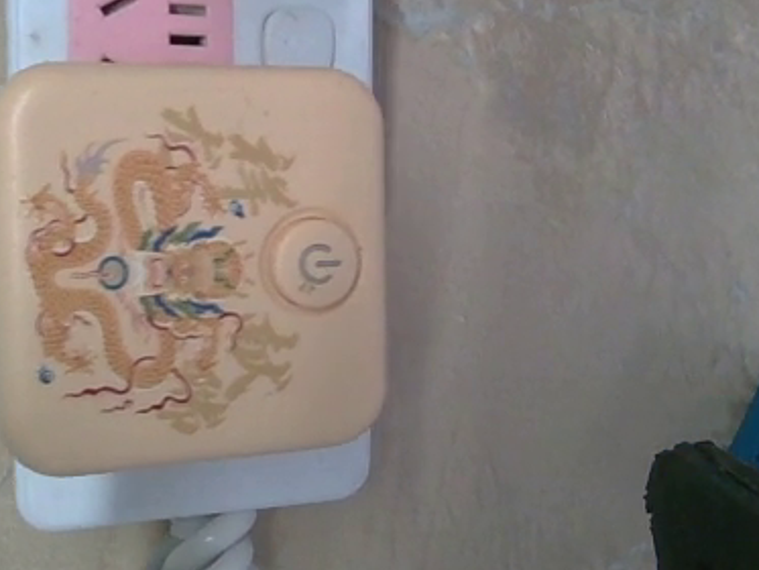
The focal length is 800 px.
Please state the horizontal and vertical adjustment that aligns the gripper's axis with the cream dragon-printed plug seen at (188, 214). left: 0.5 inches, up: 0.9 inches
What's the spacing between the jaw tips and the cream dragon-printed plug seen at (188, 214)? 1.5 inches
